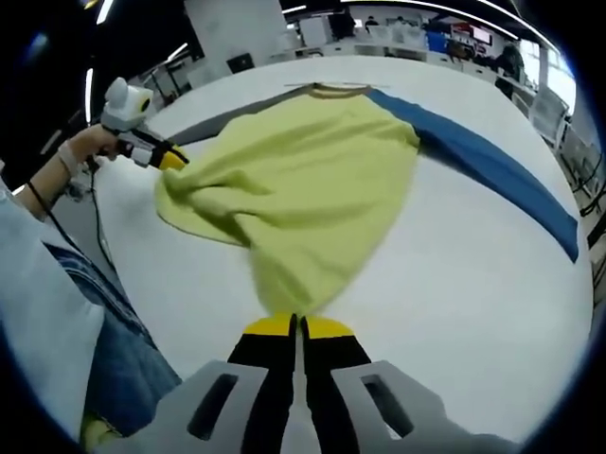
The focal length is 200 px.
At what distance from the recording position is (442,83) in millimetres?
340

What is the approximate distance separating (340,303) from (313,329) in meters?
0.04

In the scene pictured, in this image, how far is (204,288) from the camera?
0.15 m

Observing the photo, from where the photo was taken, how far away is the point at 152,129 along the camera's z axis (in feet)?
2.41

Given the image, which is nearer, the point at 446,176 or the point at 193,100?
the point at 446,176

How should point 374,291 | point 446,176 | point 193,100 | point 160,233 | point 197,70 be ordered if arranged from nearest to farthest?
point 374,291 → point 446,176 → point 160,233 → point 193,100 → point 197,70

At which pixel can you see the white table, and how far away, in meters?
(454, 284), 0.105 meters

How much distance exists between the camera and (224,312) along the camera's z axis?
5.27 inches

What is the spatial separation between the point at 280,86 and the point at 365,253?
547 millimetres

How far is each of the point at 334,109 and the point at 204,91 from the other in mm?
1159

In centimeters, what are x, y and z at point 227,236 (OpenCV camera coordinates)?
(-6.6, 0.9, 17.5)

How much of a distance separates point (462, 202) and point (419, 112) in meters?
0.20

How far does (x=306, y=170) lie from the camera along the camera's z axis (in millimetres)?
199

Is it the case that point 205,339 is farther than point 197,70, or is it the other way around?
point 197,70

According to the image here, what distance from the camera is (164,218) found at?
217 mm

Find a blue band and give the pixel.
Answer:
(483, 161)

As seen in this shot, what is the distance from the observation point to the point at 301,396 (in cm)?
8.9

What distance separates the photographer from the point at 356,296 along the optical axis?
121 mm

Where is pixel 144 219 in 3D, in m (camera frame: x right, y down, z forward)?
(-0.236, -0.011, 0.238)
